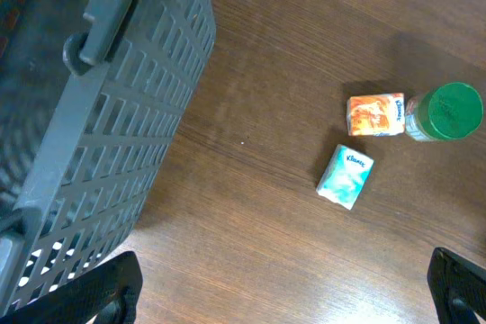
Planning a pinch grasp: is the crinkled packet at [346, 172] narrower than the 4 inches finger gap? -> Yes
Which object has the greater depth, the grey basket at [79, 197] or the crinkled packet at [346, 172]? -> crinkled packet
